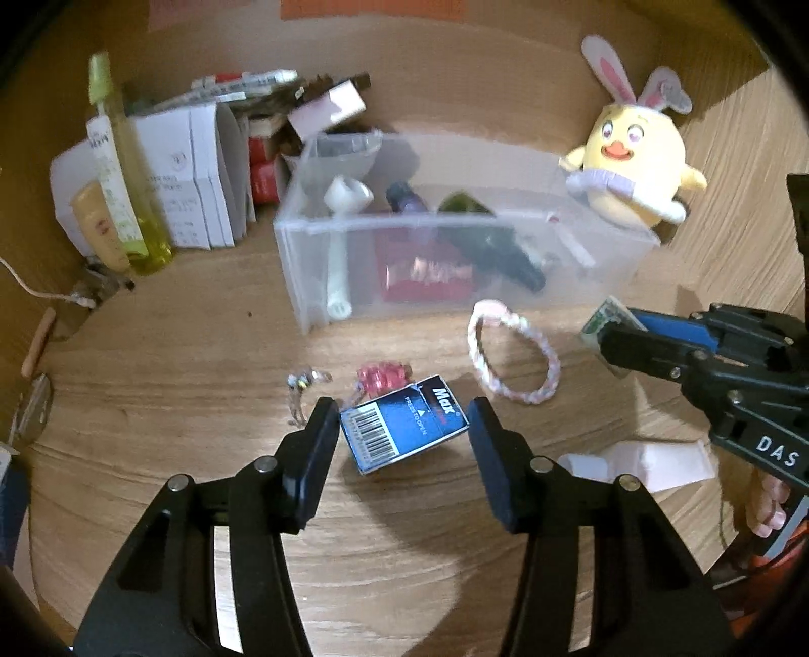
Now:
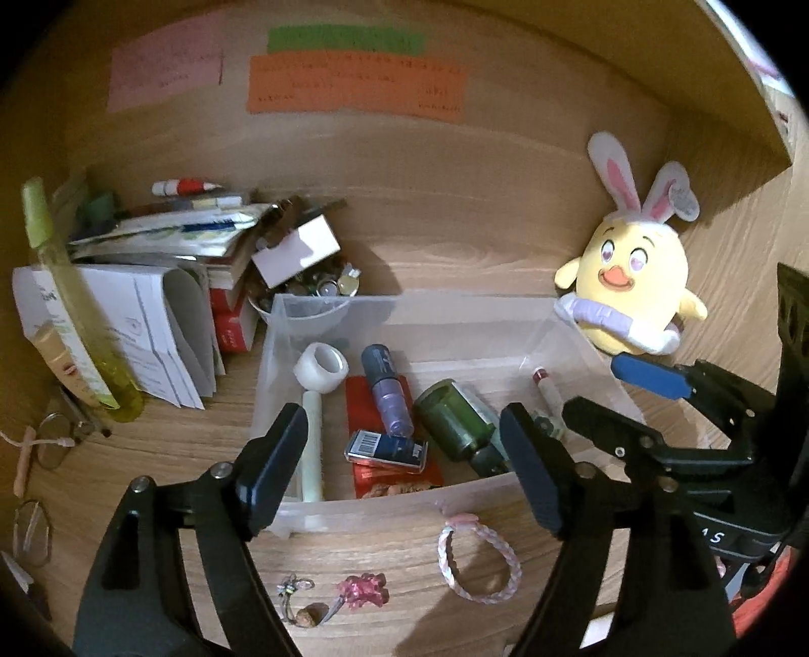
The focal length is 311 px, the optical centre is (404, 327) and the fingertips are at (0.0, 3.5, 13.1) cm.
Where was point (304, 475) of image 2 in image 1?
[330, 280]
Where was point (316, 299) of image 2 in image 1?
[345, 139]
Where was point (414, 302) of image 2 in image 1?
[436, 150]
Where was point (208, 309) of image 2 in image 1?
[246, 155]
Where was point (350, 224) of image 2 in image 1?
[372, 103]
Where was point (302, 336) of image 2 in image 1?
[331, 175]
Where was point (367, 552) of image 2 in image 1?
[391, 342]
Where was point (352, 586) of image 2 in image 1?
[374, 376]
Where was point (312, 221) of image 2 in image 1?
[341, 85]
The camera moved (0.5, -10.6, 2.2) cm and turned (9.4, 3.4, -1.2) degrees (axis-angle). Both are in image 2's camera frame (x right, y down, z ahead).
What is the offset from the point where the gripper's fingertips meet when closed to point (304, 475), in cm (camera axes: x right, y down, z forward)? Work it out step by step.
Same point in image 1: (330, 280)
Lens distortion: too large to triangulate
Estimated depth ≈ 18.1 cm
Right of the camera ≈ -6.6 cm
Down from the camera ≈ 9.8 cm
From the fingertips = (right, down, depth) - fingertips = (-6.6, 9.8, 18.1) - (0.0, 3.5, 13.1) = (-6.6, 6.3, 5.0) cm
Would closing now pinch that exact spot? no
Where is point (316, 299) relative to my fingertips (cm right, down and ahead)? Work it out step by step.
Same point in image 1: (345, 139)
Lens distortion: too large to triangulate
Estimated depth ≈ 23.3 cm
Right of the camera ≈ -6.8 cm
Down from the camera ≈ -2.1 cm
From the fingertips = (right, down, depth) - fingertips = (-6.8, -2.1, 23.3) - (0.0, 3.5, 13.1) = (-6.8, -5.6, 10.2) cm
Would closing now pinch that exact spot? no
